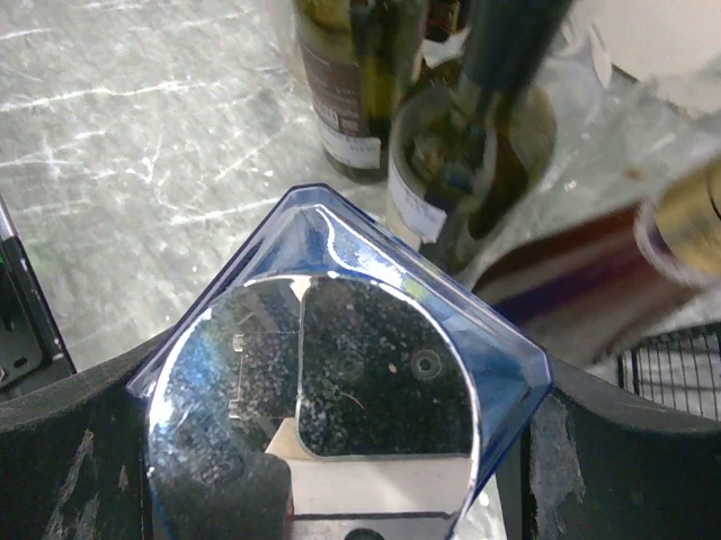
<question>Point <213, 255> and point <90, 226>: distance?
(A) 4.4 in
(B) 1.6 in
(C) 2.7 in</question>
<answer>(A) 4.4 in</answer>
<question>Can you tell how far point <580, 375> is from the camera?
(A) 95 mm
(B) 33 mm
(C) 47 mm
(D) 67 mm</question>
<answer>(A) 95 mm</answer>
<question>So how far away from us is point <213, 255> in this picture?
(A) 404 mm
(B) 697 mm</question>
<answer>(A) 404 mm</answer>
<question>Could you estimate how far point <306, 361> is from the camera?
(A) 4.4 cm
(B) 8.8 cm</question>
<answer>(B) 8.8 cm</answer>
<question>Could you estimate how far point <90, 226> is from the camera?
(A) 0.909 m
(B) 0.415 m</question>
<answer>(B) 0.415 m</answer>
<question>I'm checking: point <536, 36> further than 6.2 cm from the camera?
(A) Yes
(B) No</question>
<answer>(A) Yes</answer>
